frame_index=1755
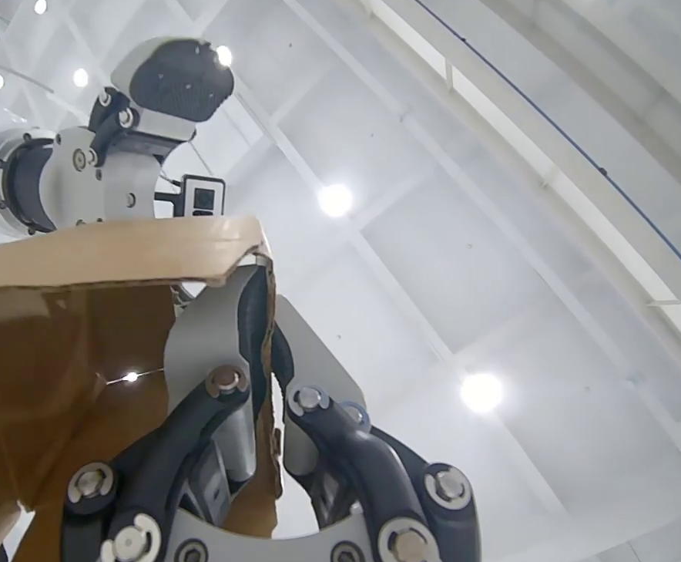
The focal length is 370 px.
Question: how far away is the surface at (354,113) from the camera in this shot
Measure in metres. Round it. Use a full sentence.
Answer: The image puts the surface at (354,113) at a depth of 7.9 m.

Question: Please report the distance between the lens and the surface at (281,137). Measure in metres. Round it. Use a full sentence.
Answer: The surface at (281,137) sits 8.3 m from the camera.

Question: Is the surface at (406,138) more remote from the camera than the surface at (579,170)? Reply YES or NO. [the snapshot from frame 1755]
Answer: YES.

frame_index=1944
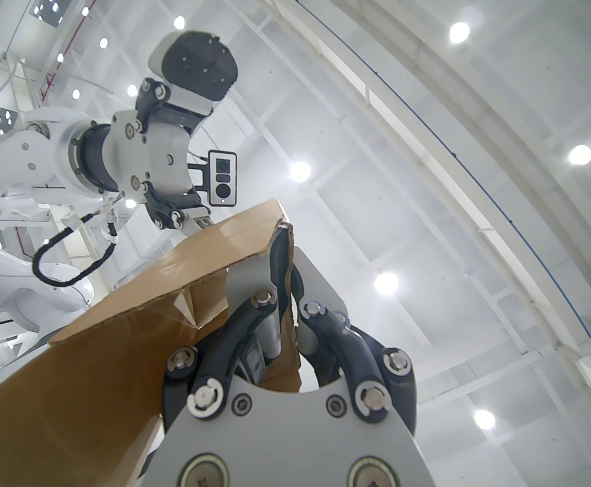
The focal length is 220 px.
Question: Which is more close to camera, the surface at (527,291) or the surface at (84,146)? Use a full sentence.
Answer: Measured from the camera, the closer of the surface at (527,291) and the surface at (84,146) is the surface at (84,146).

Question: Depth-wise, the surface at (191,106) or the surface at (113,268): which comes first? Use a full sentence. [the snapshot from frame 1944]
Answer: For the surface at (191,106) versus the surface at (113,268), closer to the camera is the surface at (191,106).

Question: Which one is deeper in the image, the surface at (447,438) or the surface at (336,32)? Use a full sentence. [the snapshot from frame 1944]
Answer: Of the pair the surface at (336,32) and the surface at (447,438), the one farther out is the surface at (447,438).

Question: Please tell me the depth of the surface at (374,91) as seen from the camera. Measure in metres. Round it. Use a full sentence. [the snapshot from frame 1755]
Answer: The range from the camera to the surface at (374,91) is 7.6 m.

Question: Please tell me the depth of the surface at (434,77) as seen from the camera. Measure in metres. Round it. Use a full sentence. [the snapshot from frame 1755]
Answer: The z-distance from the camera to the surface at (434,77) is 6.4 m.

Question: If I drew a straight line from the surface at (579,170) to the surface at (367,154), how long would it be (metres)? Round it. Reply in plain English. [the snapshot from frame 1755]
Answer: Straight-line distance, the surface at (579,170) to the surface at (367,154): 4.0 m.

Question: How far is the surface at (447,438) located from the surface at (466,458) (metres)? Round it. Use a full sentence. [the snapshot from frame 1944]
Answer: The Euclidean distance from the surface at (447,438) to the surface at (466,458) measures 0.8 m.

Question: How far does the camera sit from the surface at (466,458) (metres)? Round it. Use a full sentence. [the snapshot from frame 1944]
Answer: Relative to the camera, the surface at (466,458) sits at a depth of 6.3 m.

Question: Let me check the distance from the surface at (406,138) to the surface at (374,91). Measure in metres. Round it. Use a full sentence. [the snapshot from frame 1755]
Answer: The vector from the surface at (406,138) to the surface at (374,91) has a length of 1.1 m.

